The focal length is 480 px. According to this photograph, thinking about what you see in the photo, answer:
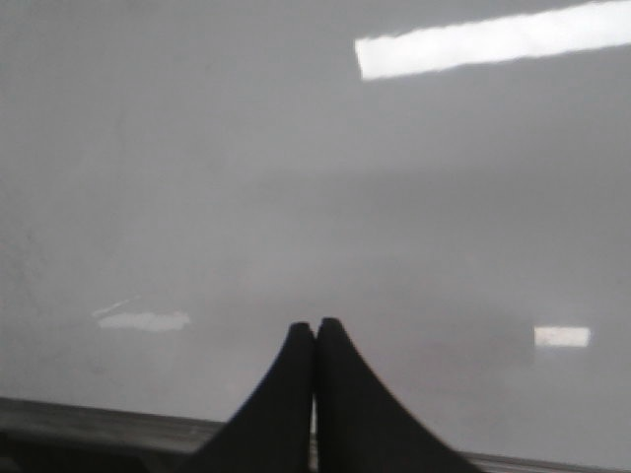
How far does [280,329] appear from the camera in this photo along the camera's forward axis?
265 millimetres

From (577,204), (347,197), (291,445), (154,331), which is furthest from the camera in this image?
(154,331)

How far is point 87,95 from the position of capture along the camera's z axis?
30.9 cm

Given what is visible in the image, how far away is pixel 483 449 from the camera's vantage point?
23.3 centimetres

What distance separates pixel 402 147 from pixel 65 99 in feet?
0.722

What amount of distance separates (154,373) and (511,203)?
219mm

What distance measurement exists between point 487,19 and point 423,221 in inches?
4.18

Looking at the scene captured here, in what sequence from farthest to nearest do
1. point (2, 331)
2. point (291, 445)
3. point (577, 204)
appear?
point (2, 331) > point (577, 204) > point (291, 445)

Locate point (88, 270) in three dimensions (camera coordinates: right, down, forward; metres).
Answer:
(-0.142, 0.027, 0.299)

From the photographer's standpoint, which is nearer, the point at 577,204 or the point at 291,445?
the point at 291,445

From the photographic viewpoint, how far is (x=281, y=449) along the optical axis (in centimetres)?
6.6

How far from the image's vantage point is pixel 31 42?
0.326 m

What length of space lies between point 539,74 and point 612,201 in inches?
2.73

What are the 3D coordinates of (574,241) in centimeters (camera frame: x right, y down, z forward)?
(12.0, 0.7, 22.8)

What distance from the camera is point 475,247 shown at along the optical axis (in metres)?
0.240

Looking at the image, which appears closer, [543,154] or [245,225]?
[543,154]

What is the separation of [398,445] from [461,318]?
18.4cm

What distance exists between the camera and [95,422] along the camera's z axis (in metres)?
0.284

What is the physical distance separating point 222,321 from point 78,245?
10.7cm

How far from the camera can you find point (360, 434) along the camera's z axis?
70mm

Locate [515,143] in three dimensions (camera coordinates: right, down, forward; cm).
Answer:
(9.5, -4.0, 23.7)

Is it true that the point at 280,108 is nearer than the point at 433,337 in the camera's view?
No

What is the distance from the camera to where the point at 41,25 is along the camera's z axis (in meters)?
0.325
